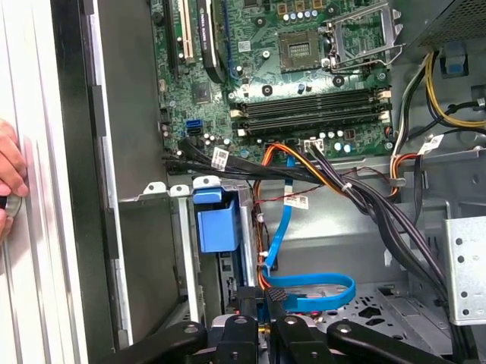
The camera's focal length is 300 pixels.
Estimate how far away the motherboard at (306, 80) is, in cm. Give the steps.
True size: about 24.5 cm
Endpoints: (159, 80), (388, 80)
Size in pixels = 388 - 159 = 229 px
Depth = focal length * true size / size in pixels = 300 * 24.5 / 229 = 32.1 cm
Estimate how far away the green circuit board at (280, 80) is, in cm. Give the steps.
True size: about 24.5 cm
Endpoints: (159, 80), (388, 80)
Size in pixels = 388 - 159 = 229 px
Depth = focal length * true size / size in pixels = 300 * 24.5 / 229 = 32.1 cm
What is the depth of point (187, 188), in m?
0.190
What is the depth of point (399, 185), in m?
0.281
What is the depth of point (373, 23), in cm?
30.9
